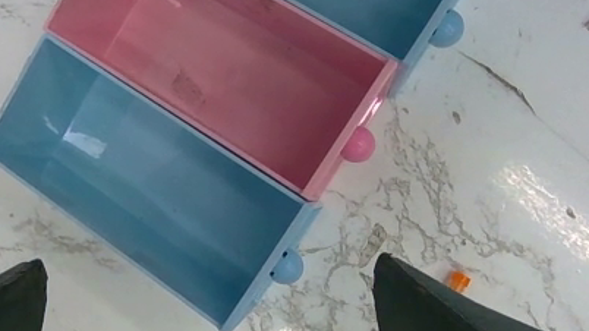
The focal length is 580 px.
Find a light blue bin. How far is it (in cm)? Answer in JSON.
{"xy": [173, 201], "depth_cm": 35.7}
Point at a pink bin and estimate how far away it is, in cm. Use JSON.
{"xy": [258, 73], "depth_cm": 34.5}
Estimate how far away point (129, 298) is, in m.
0.36
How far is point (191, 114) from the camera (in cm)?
35.4
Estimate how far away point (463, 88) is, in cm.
32.2
